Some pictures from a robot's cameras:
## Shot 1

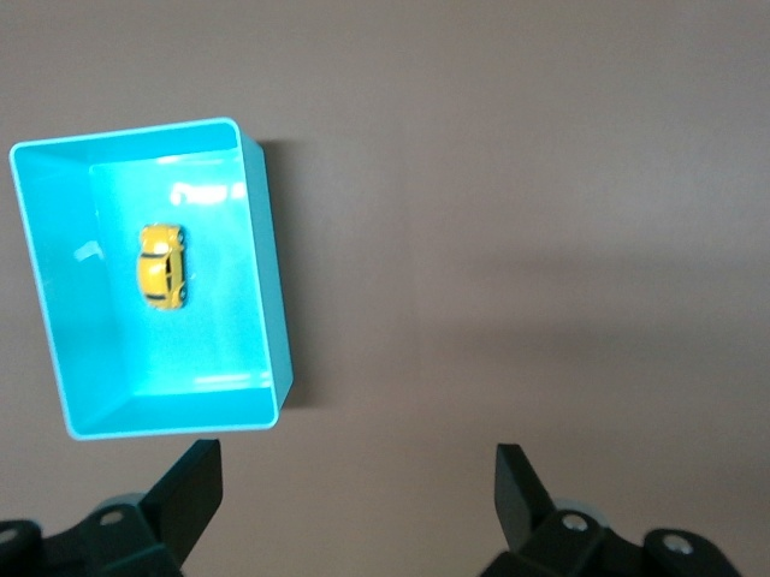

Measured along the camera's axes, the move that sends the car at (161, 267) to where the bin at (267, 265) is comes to 130 mm right, 1 mm up and 19 mm back.
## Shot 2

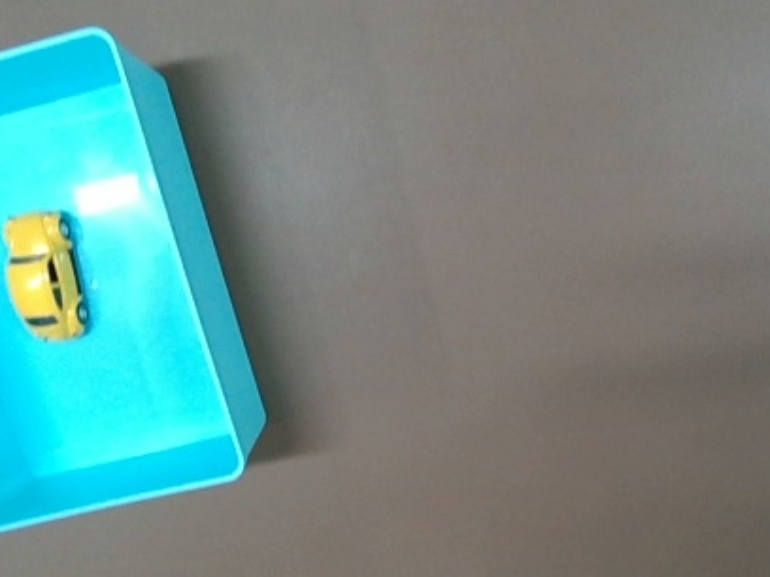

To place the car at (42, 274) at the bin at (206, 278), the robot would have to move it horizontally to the right in the image.
